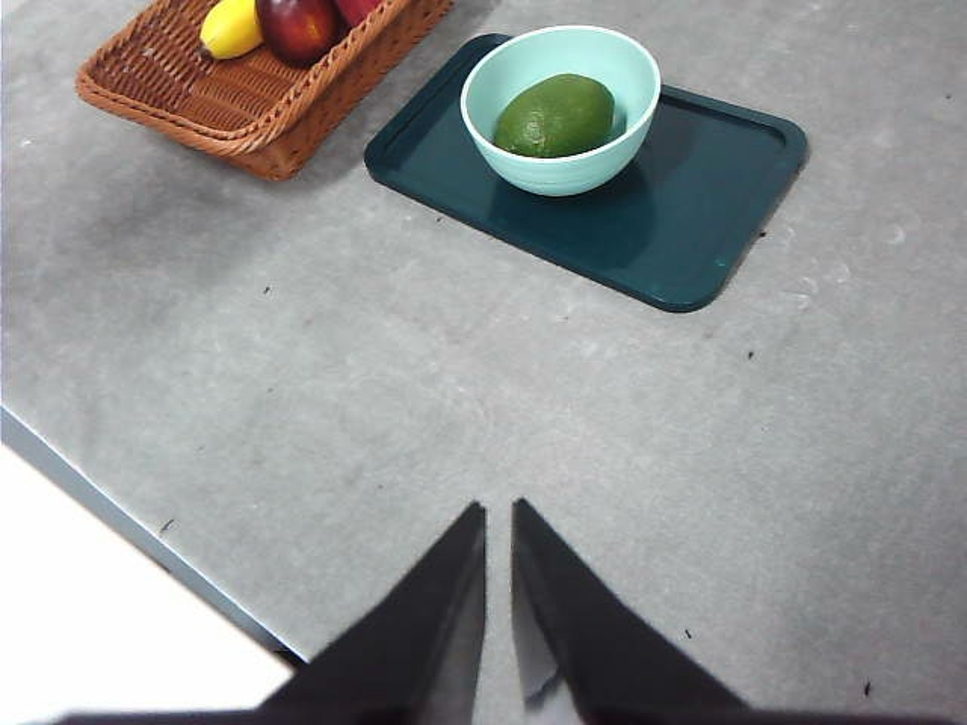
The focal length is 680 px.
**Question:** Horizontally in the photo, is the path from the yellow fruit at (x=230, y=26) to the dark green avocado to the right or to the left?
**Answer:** right

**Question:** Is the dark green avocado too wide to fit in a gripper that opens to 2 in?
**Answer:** yes

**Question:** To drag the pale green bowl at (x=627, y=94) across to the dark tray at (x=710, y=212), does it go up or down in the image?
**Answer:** down

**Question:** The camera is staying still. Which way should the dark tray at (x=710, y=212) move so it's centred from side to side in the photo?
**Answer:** left

